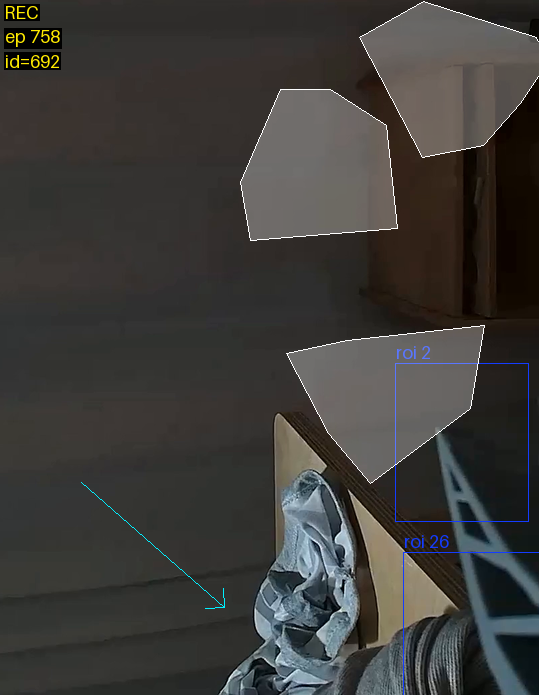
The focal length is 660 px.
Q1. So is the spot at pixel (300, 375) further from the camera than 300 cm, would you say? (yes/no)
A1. No.

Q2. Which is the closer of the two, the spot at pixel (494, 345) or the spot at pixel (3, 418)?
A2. The spot at pixel (3, 418).

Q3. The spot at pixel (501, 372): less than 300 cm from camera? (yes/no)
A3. Yes.

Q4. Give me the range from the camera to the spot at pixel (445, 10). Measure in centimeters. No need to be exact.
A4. 106 cm.

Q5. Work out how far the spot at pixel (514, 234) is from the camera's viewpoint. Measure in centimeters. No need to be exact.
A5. 114 cm.

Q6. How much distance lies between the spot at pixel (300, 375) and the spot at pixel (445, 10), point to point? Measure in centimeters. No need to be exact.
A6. 70 cm.

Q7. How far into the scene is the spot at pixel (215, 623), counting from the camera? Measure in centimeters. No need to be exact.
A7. 117 cm.

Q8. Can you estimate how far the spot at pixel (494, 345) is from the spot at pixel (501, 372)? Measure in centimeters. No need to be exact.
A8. 6 cm.

